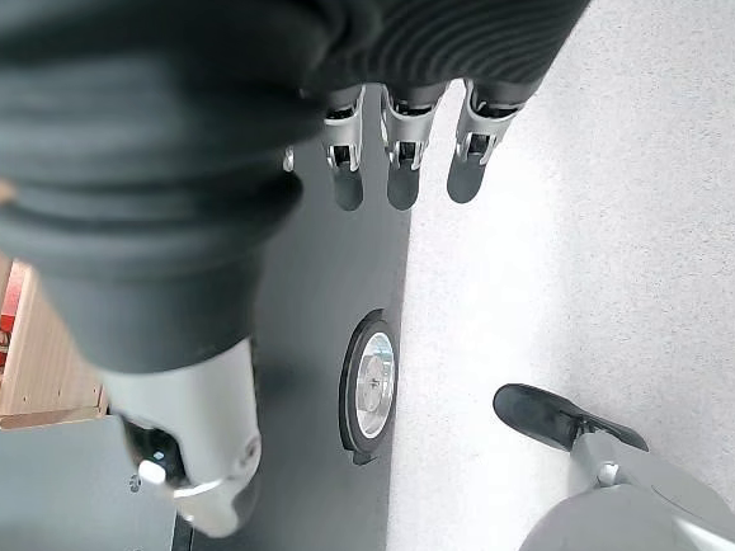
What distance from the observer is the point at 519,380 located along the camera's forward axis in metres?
0.56

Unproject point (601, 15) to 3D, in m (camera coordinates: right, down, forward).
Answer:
(0.328, -0.365, 0.605)

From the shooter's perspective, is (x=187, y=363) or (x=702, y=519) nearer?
(x=187, y=363)

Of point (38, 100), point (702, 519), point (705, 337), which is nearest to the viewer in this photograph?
point (38, 100)

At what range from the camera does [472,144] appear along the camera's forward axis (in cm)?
14.9

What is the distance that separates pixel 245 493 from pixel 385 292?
48.1 centimetres

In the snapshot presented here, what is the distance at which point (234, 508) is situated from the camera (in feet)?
0.29

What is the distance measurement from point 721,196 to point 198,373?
2.152ft

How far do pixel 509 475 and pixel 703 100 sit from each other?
1.785 ft

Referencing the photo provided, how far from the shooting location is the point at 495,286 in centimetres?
59.1

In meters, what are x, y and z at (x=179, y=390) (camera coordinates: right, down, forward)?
(-0.032, 0.020, 0.067)

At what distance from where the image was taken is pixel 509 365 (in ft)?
1.86

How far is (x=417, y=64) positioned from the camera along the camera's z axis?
0.08 metres

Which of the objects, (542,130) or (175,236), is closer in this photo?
(175,236)

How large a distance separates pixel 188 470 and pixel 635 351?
0.58 meters

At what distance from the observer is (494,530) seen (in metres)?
0.53

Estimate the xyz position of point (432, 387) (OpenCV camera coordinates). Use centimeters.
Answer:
(9.7, 16.9, 59.6)

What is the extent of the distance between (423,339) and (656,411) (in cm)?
30.0

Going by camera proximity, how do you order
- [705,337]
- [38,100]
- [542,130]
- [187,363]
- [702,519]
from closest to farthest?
[38,100]
[187,363]
[702,519]
[705,337]
[542,130]

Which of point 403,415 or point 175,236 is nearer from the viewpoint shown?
point 175,236

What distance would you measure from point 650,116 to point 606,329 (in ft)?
0.94

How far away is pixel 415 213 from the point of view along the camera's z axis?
654 millimetres

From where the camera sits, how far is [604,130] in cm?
57.7
